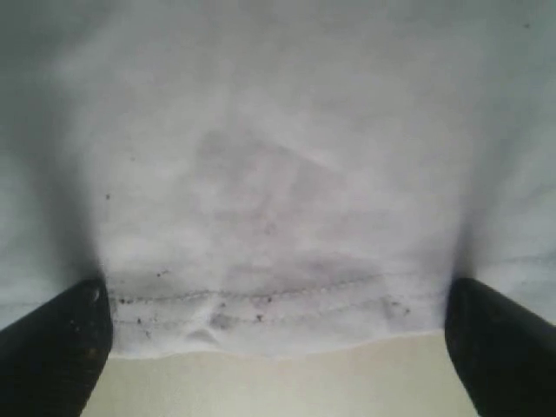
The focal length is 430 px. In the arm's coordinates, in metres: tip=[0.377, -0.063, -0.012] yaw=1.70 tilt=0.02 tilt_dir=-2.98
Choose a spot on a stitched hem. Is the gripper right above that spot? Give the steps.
Stitched hem: at (261, 304)
Spot straight below the gripper: (282, 308)
Gap right in the image ≈ -0.006 m
Gap up in the image ≈ 0.002 m
Image right, in the arm's axes = (cos(yaw), sin(yaw)) = (cos(1.70), sin(1.70)) = (-0.129, 0.992)
Image up, in the arm's axes = (-sin(yaw), cos(yaw)) = (-0.992, -0.129)
Move = gap right × image right + gap up × image up = -0.006 × (-0.129, 0.992) + 0.002 × (-0.992, -0.129) = (-0.001, -0.006) m
Target = tip + move = (0.377, -0.063) + (-0.001, -0.006) = (0.376, -0.069) m
Distance to move = √((-0.001)² + (-0.006)²) = 0.006 m
Lined up (within 0.02 m)? 0.006 < 0.02, so yes
